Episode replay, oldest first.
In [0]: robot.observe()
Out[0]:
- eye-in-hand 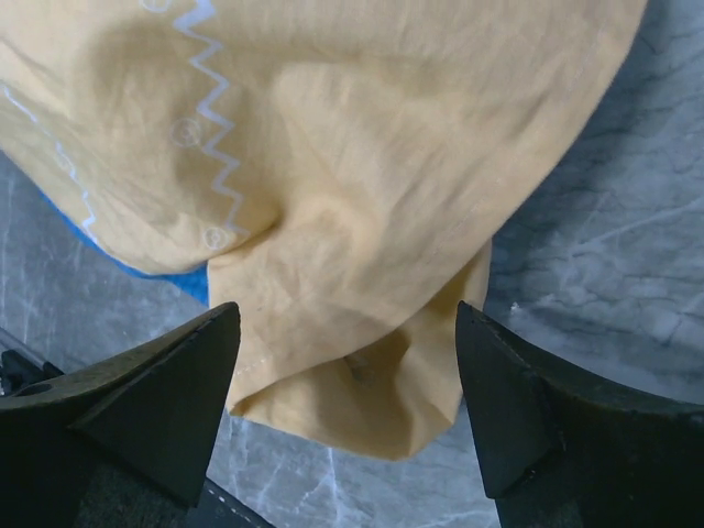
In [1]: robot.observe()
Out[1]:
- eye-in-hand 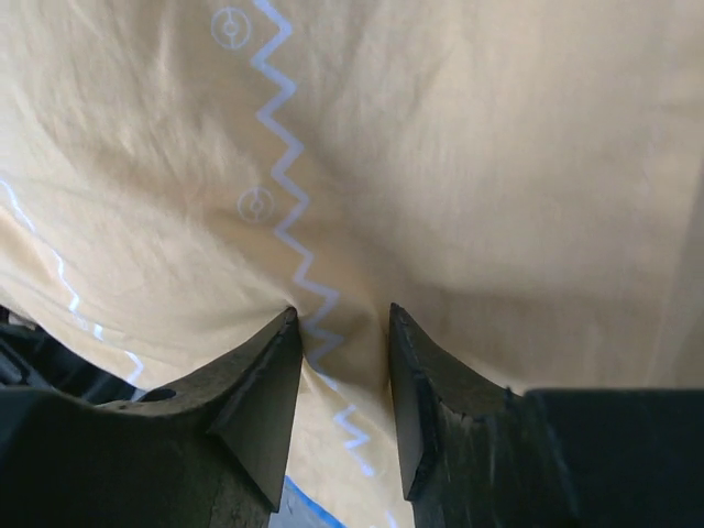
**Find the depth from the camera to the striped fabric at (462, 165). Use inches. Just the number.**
4.7

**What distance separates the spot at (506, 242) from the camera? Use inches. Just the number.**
4.8

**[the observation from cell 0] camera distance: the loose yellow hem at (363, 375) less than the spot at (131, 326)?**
Yes

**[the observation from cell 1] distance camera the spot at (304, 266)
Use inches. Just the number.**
5.2

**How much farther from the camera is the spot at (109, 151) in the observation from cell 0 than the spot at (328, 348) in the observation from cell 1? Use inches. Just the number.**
0.9

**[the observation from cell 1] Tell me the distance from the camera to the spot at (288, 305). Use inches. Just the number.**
5.4

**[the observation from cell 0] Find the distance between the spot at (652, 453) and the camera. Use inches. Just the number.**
1.9

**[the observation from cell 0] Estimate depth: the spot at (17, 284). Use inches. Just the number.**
17.9

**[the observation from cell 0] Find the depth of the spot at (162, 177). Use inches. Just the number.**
6.6

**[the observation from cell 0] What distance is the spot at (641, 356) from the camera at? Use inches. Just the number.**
5.8

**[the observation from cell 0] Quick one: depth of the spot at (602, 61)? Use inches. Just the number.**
4.5

